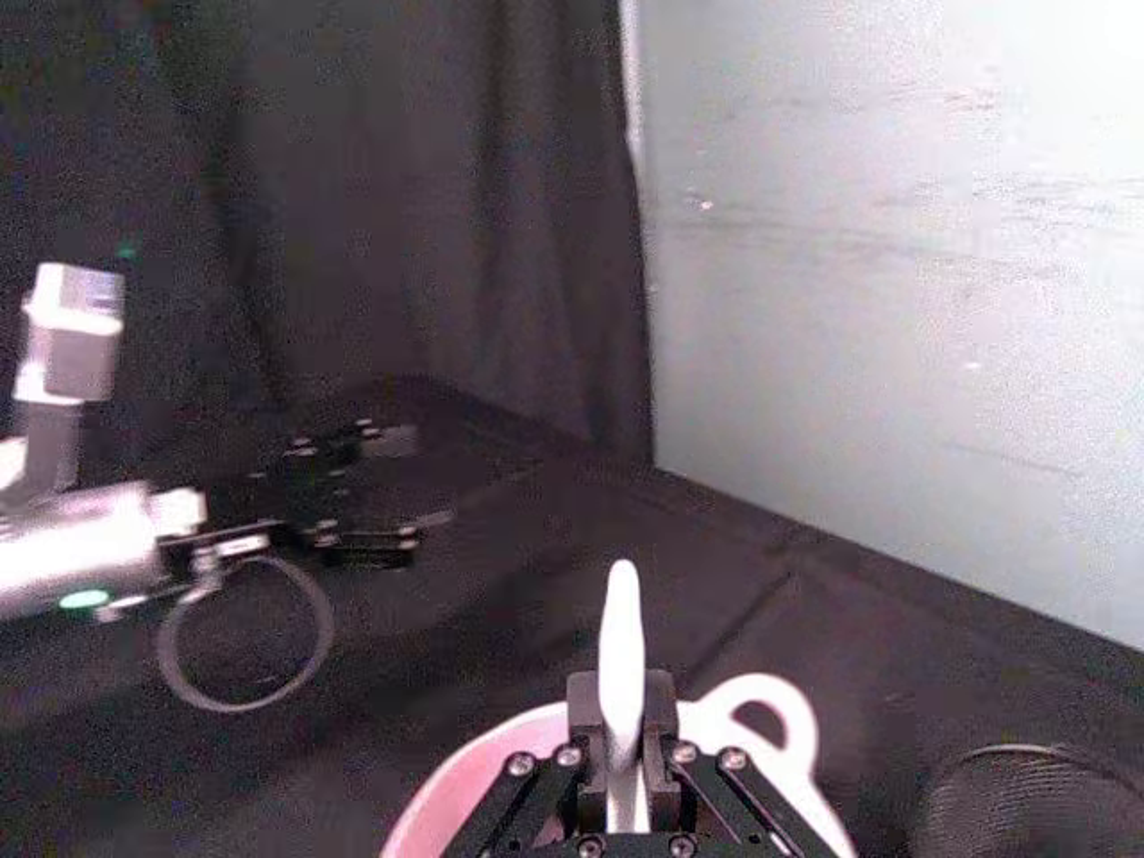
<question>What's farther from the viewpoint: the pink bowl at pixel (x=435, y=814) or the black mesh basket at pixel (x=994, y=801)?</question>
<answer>pink bowl</answer>
